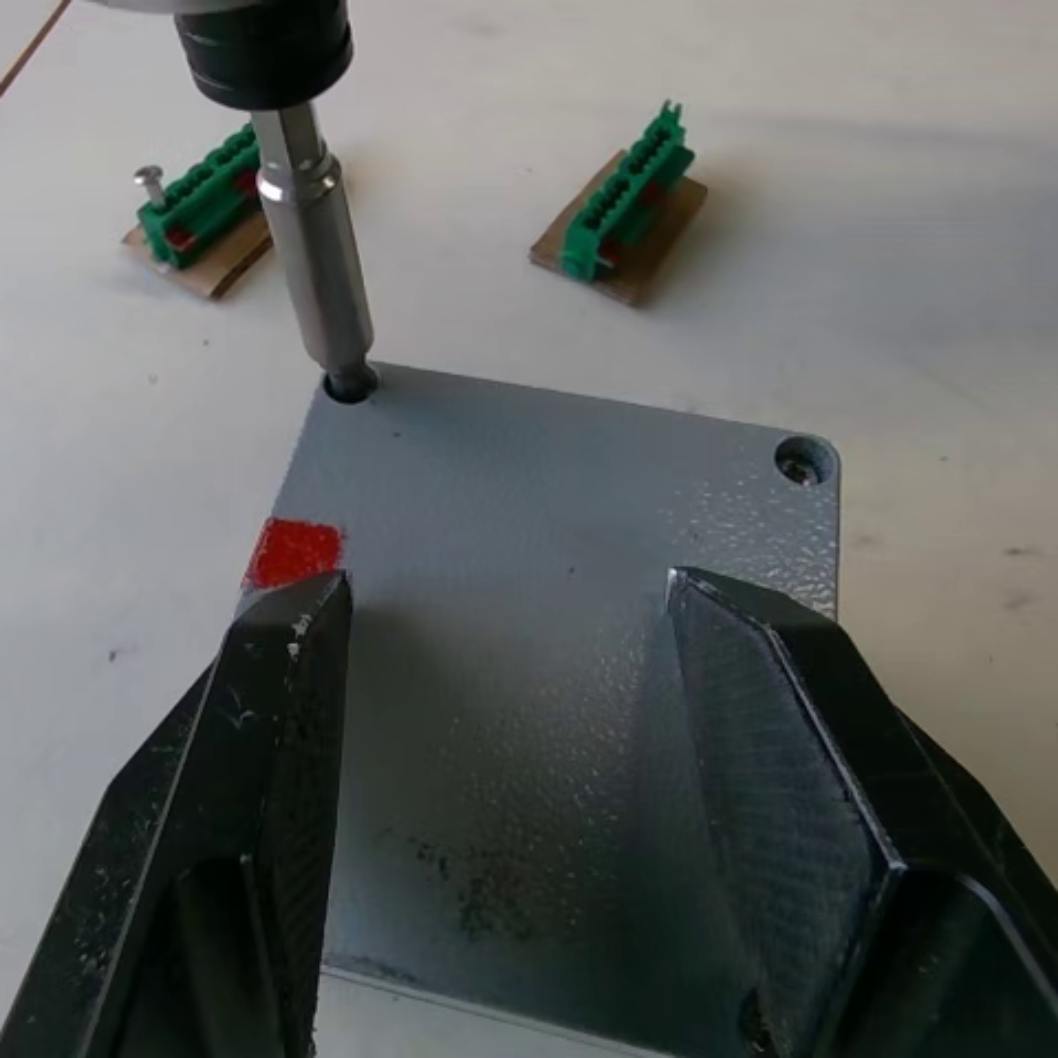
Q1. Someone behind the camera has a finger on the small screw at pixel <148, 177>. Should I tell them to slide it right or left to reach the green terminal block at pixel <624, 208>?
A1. right

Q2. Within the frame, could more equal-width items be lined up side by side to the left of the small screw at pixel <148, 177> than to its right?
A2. no

